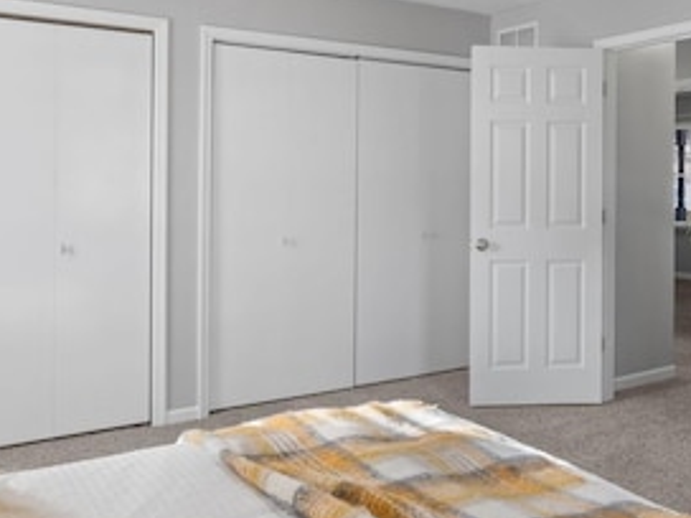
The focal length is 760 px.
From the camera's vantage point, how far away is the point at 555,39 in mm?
4486

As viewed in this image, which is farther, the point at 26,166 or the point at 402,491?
the point at 26,166

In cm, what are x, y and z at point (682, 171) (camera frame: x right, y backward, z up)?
(422, -912, 110)

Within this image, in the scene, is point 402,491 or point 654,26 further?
point 654,26

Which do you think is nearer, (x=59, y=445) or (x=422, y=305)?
(x=59, y=445)

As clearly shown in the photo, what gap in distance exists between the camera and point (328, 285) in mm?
4573

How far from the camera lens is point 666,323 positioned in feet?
16.2

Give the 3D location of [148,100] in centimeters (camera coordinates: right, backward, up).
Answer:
(-98, -395, 82)

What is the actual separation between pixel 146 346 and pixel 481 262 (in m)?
1.87

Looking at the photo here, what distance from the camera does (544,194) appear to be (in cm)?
428

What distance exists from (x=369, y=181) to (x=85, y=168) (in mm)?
1626

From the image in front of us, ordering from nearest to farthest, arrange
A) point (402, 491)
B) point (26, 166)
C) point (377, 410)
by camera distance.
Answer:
point (402, 491) < point (377, 410) < point (26, 166)

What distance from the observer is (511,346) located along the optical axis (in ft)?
14.3

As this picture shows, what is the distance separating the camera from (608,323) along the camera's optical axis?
14.3 ft

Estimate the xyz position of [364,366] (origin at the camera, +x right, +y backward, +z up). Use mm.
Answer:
(138, -4726, -645)

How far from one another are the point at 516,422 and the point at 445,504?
2690 mm

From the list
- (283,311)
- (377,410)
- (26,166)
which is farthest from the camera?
(283,311)

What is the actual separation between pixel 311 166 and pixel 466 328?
5.10 ft

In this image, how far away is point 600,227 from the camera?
427 cm

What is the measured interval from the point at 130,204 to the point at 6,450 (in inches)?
49.8

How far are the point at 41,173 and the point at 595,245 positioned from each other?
115 inches

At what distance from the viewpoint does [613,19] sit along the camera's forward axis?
13.4 feet

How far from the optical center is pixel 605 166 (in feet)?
14.1
